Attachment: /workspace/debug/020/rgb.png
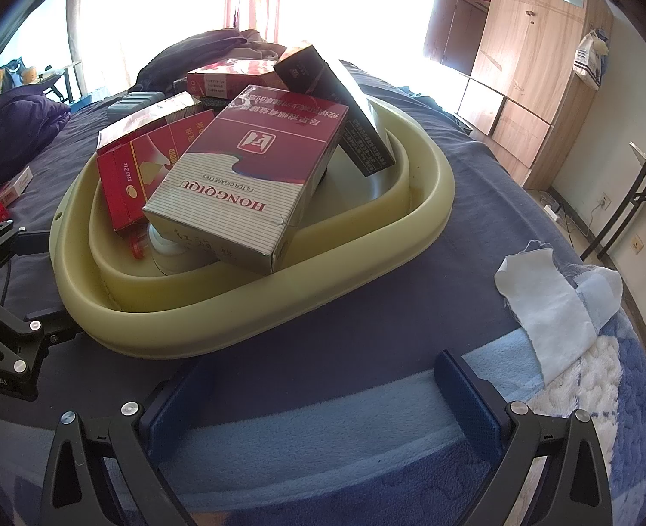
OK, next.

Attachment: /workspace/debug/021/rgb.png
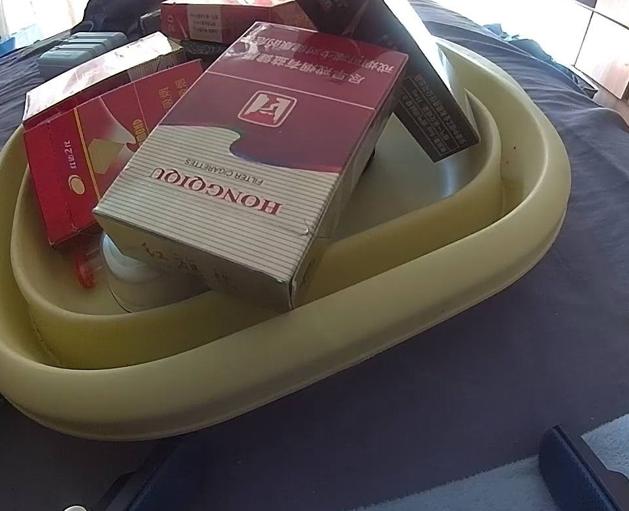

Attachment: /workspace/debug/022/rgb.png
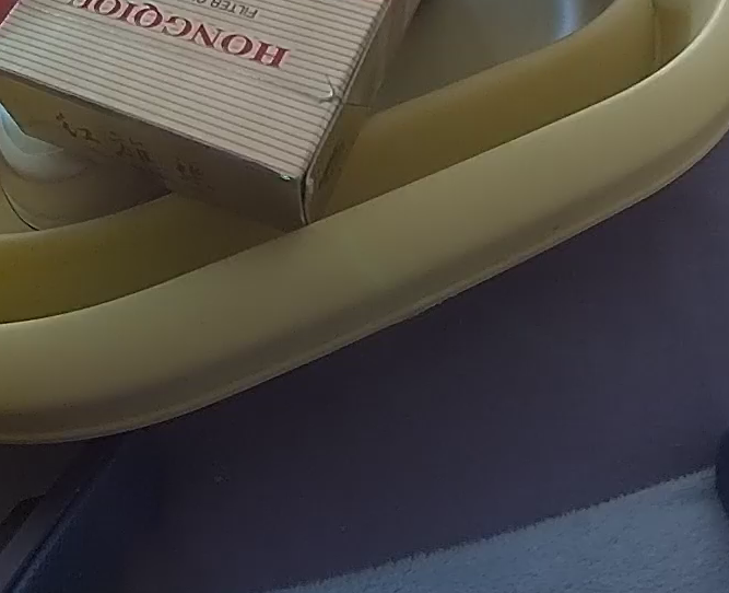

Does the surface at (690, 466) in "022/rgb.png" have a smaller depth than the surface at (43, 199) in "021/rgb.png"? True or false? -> True.
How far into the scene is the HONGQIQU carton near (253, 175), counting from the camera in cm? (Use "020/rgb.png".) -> 8.7 centimeters.
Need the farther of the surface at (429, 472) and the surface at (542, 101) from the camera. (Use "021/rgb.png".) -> The surface at (542, 101).
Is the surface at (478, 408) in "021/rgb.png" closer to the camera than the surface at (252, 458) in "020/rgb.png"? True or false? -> False.
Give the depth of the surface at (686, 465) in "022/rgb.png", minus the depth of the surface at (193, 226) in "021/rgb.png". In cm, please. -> 2.1 centimeters.
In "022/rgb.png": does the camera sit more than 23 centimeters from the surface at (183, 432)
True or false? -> False.
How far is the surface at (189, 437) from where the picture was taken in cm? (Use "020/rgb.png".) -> 7.5 centimeters.
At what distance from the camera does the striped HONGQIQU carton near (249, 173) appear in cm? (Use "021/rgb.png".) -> 8.9 centimeters.
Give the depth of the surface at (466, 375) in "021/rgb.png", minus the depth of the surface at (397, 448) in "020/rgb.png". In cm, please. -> 3.2 centimeters.
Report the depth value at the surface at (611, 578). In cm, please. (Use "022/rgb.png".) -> 9.2 centimeters.
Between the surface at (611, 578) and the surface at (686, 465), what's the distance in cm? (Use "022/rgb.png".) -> 2.4 centimeters.
